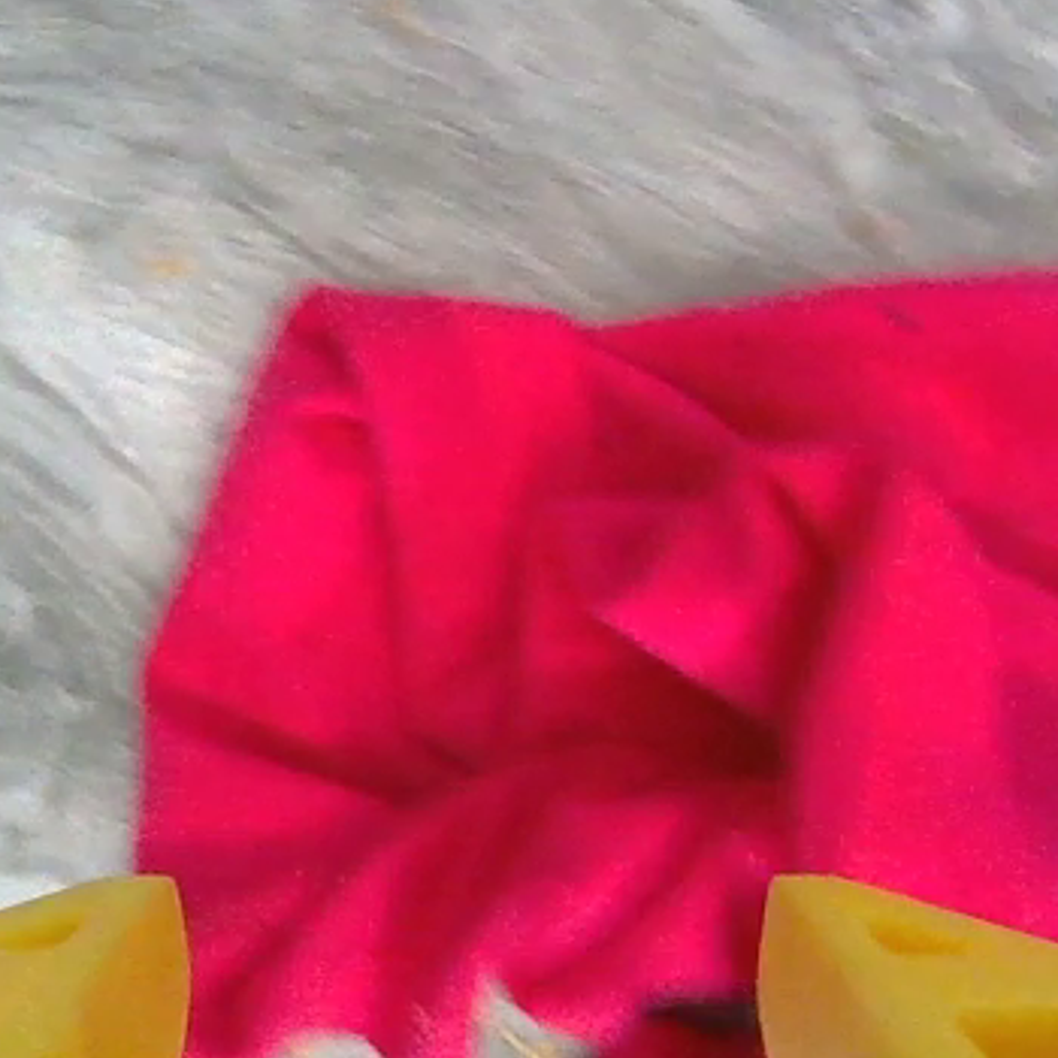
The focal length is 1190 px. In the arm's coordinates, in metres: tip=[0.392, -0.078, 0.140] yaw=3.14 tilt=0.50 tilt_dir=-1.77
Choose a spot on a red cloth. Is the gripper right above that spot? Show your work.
Red cloth: at (989, 593)
Spot straight below the gripper: (403, 725)
Gap right in the image ≈ 0.095 m
Gap up in the image ≈ 0.023 m
Image right, in the arm's axes = (cos(yaw), sin(yaw)) = (cos(3.14), sin(3.14)) = (-1.000, 0.002)
Image up, in the arm's axes = (-sin(yaw), cos(yaw)) = (-0.002, -1.000)
Move = gap right × image right + gap up × image up = 0.095 × (-1.000, 0.002) + 0.023 × (-0.002, -1.000) = (-0.095, -0.023) m
Goal = tip + move = (0.392, -0.078) + (-0.095, -0.023) = (0.297, -0.101) m
Length of the move = √((-0.095)² + (-0.023)²) = 0.098 m
Lined up (within 0.02 m)? 0.098 ≥ 0.02, so no
